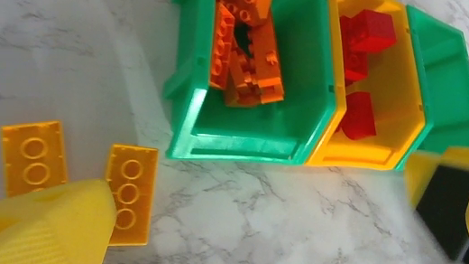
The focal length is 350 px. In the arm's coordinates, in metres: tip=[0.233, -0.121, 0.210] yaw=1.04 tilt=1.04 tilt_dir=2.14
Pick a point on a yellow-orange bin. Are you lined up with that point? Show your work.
Yellow-orange bin: at (360, 149)
Going straight down, the gripper lands at: (124, 210)
Gap right in the picture ≈ 0.198 m
Gap up in the picture ≈ 0.062 m
Picture right, in the arm's axes = (cos(yaw), sin(yaw)) = (cos(1.04), sin(1.04)) = (0.506, 0.862)
Picture up, in the arm's axes = (-sin(yaw), cos(yaw)) = (-0.862, 0.506)
Move = gap right * picture right + gap up * picture up = 0.198 * (0.506, 0.862) + 0.062 * (-0.862, 0.506) = (0.047, 0.202) m
Goal = tip + move = (0.233, -0.121) + (0.047, 0.202) = (0.280, 0.081) m
Distance to move = sqrt(0.047^2 + 0.202^2) = 0.207 m
Lined up (within 0.02 m)? 0.207 >= 0.02, so no
